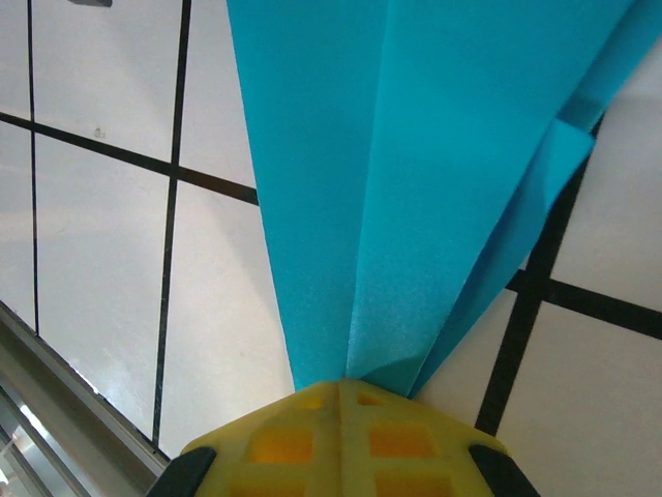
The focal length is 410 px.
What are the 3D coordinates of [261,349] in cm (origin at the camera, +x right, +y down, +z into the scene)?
(-1.9, 2.6, 10.9)

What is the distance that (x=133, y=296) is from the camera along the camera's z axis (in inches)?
5.60

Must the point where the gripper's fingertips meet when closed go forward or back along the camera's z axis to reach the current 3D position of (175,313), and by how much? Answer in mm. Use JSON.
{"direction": "forward", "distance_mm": 36}

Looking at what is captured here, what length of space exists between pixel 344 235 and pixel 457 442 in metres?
0.044

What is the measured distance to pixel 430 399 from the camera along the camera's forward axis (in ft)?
0.271

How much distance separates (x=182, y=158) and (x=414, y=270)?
0.252ft

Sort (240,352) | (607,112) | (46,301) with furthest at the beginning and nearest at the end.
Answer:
1. (46,301)
2. (240,352)
3. (607,112)

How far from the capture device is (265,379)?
0.110 meters

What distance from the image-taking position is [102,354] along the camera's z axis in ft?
0.531

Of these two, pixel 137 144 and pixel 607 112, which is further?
pixel 137 144

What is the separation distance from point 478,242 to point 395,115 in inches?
1.09

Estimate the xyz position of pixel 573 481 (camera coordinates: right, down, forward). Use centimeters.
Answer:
(4.2, 3.9, 6.9)

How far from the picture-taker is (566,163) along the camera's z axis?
0.062 meters

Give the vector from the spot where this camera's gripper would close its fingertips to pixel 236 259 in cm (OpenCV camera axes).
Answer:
(-2.7, -3.3, 1.7)

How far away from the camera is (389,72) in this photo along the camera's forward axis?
0.075 m

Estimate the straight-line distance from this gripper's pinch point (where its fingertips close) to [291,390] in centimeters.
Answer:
1.7

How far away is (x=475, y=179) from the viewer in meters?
0.070

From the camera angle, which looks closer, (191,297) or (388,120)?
(388,120)

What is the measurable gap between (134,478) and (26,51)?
0.178m

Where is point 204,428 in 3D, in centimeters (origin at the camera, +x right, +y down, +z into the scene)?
(-4.0, 5.5, 12.7)

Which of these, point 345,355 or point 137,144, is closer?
point 345,355

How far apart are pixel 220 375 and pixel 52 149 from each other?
0.120 meters

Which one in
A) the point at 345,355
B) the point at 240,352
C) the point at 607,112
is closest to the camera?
the point at 607,112

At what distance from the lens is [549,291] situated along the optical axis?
68mm

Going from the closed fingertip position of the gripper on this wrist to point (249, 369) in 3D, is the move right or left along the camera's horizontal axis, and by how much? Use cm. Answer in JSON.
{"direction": "left", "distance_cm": 2.4}

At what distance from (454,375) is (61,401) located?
198 millimetres

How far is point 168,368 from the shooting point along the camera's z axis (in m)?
0.136
